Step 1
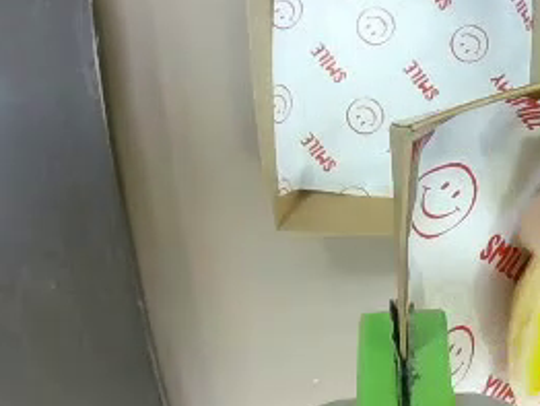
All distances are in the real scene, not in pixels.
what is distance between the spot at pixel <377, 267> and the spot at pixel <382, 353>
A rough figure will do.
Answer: ~241 millimeters
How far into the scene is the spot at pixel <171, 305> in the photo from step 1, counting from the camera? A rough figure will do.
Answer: ~407 millimeters
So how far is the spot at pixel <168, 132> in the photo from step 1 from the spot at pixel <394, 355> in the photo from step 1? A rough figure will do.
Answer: ~257 millimeters
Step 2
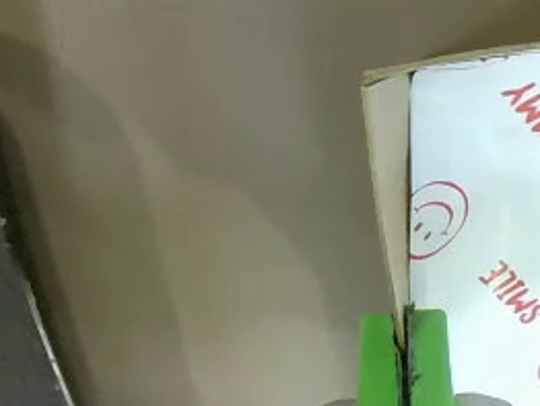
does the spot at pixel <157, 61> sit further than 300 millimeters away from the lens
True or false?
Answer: false
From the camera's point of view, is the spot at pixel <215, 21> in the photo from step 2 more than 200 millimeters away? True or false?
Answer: false
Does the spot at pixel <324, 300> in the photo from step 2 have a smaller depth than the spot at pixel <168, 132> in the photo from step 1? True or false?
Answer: true
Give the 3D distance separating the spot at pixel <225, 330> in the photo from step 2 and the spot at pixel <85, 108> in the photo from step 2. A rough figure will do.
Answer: ~63 millimeters
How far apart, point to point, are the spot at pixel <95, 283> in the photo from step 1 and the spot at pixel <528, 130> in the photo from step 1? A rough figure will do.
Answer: ~303 millimeters
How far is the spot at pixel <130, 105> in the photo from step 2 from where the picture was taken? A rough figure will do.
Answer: ~154 millimeters
